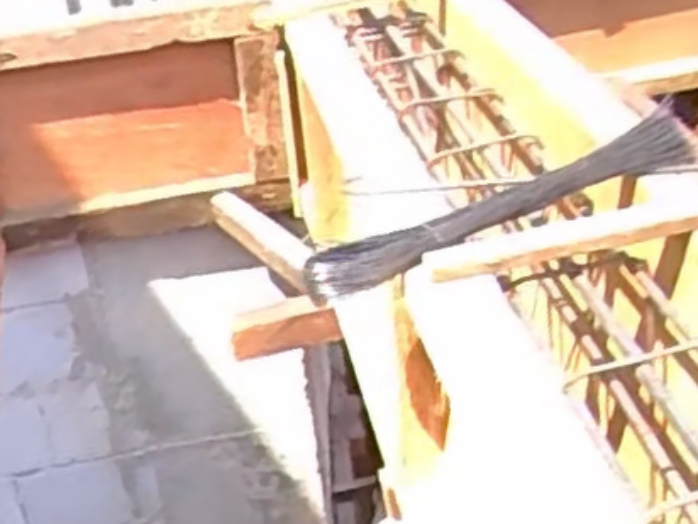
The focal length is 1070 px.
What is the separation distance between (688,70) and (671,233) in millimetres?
1058

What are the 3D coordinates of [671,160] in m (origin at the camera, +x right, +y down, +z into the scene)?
(0.322, -0.102, 1.073)

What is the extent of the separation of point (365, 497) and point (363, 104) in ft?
4.782

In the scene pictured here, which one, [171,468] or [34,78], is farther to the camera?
[171,468]

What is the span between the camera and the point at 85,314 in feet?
7.031

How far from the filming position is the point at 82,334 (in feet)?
7.102

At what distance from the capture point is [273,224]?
1.952 meters

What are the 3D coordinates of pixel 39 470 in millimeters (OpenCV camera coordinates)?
(-674, 454, 2305)

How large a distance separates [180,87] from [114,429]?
2.648 ft

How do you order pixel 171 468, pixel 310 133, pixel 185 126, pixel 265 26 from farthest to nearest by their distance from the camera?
1. pixel 171 468
2. pixel 185 126
3. pixel 265 26
4. pixel 310 133

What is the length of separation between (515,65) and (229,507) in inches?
50.69

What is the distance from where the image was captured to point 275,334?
1699mm

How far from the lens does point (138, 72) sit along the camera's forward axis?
192.0 centimetres

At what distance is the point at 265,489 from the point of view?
2407mm

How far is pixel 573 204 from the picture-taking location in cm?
114.7

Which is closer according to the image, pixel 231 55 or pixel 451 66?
pixel 451 66

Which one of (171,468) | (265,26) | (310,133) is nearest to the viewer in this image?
(310,133)

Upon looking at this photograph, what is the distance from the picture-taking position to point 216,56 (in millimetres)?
1898

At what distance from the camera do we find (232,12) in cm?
181.2

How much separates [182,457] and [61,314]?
0.454 metres

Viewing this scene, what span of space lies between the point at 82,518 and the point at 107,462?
0.169 meters

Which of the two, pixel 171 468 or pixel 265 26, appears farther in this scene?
pixel 171 468

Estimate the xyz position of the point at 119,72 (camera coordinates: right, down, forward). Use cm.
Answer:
(-41.5, -34.3, 191.2)
